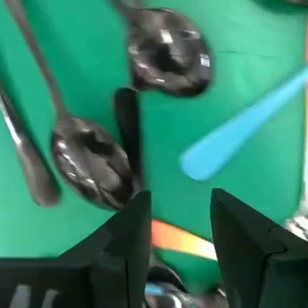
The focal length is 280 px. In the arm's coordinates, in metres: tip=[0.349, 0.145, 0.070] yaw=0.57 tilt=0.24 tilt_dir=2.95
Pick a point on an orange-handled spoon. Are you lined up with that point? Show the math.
Orange-handled spoon: pixel (175, 241)
Where the gripper would land: (187, 163)
Offset right in the image ≈ -0.006 m
Offset up in the image ≈ -0.056 m
Image right, in the arm's axes = (cos(yaw), sin(yaw)) = (cos(0.57), sin(0.57)) = (0.842, 0.540)
Image up, in the arm's axes = (-sin(yaw), cos(yaw)) = (-0.540, 0.842)
Move = offset right · image right + offset up · image up = -0.006 · (0.842, 0.540) + (-0.056) · (-0.540, 0.842) = (0.025, -0.050) m
Goal = tip + move = (0.349, 0.145) + (0.025, -0.050) = (0.374, 0.095) m
Length of the move = √(0.025² + (-0.050)²) = 0.056 m
Lined up (within 0.02 m)? 0.056 ≥ 0.02, so no
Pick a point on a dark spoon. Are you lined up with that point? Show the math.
Dark spoon: pixel (91, 163)
Where the gripper would land: (187, 163)
Offset right in the image ≈ -0.058 m
Offset up in the image ≈ 0.002 m
Image right, in the arm's axes = (cos(yaw), sin(yaw)) = (cos(0.57), sin(0.57)) = (0.842, 0.540)
Image up, in the arm's axes = (-sin(yaw), cos(yaw)) = (-0.540, 0.842)
Move = offset right · image right + offset up · image up = -0.058 · (0.842, 0.540) + 0.002 · (-0.540, 0.842) = (-0.050, -0.030) m
Goal = tip + move = (0.349, 0.145) + (-0.050, -0.030) = (0.299, 0.115) m
Length of the move = √((-0.050)² + (-0.030)²) = 0.058 m
Lined up (within 0.02 m)? 0.058 ≥ 0.02, so no
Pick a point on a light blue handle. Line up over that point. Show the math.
Light blue handle: pixel (263, 107)
Where the gripper would land: (187, 163)
Offset right in the image ≈ 0.044 m
Offset up in the image ≈ 0.035 m
Image right, in the arm's axes = (cos(yaw), sin(yaw)) = (cos(0.57), sin(0.57)) = (0.842, 0.540)
Image up, in the arm's axes = (-sin(yaw), cos(yaw)) = (-0.540, 0.842)
Move = offset right · image right + offset up · image up = 0.044 · (0.842, 0.540) + 0.035 · (-0.540, 0.842) = (0.018, 0.053) m
Goal = tip + move = (0.349, 0.145) + (0.018, 0.053) = (0.367, 0.198) m
Length of the move = √(0.018² + 0.053²) = 0.056 m
Lined up before the move (within 0.02 m)? 0.056 ≥ 0.02, so no
